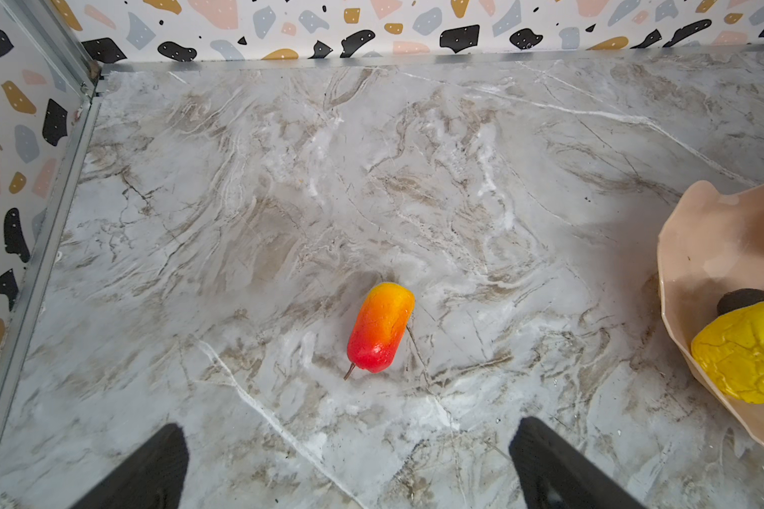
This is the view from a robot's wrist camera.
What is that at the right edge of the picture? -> A pinkish-beige bowl
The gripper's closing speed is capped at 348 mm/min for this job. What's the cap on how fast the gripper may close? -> 348 mm/min
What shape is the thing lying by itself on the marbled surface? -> A short, rounded cylinder
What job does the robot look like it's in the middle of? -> Probably putting toy fruit in a bowl
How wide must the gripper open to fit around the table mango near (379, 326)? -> About 4.1 cm
